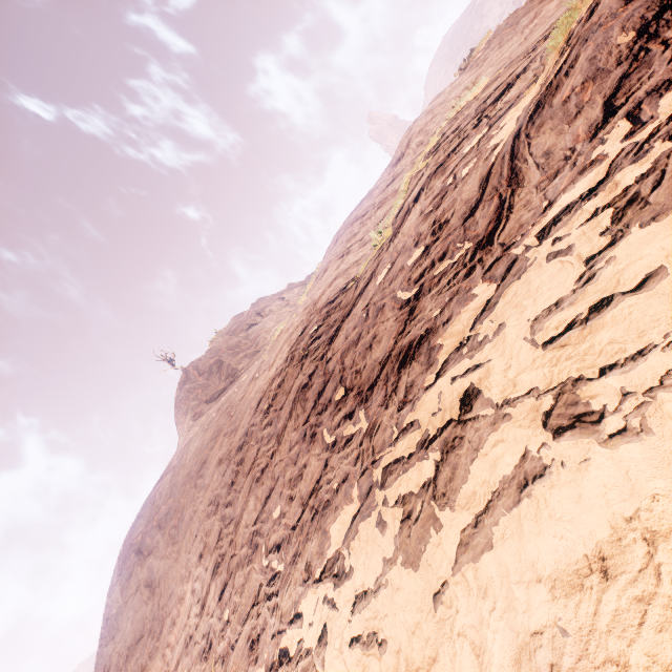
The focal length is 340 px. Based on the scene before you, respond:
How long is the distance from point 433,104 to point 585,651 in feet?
56.0

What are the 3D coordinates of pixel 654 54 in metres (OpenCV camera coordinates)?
(2.80, -2.47, 2.95)

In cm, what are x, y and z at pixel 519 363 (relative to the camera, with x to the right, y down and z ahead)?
(140, 21, 256)

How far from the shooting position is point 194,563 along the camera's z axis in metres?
12.0

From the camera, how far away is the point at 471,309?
3799mm

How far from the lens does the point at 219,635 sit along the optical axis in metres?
7.72

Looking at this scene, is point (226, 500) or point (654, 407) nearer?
point (654, 407)

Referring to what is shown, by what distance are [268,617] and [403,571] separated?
14.1 ft

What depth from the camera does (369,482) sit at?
4152 millimetres

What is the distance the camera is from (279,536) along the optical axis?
6.57 metres

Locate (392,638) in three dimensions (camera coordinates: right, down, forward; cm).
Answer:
(41, 220, 244)

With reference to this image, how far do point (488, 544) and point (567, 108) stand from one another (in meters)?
4.29

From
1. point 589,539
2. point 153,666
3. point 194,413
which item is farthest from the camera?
point 194,413

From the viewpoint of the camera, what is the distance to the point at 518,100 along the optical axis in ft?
19.5

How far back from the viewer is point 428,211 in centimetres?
648

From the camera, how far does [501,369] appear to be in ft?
8.97

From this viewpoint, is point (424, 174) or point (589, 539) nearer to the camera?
point (589, 539)

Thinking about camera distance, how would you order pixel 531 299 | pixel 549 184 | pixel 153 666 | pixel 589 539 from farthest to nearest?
pixel 153 666 > pixel 549 184 > pixel 531 299 > pixel 589 539

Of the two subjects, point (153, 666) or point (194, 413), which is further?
point (194, 413)

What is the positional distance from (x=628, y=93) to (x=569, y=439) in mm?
3328

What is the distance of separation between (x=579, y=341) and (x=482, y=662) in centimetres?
184

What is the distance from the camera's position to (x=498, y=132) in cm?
574

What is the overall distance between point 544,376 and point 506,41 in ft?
52.6
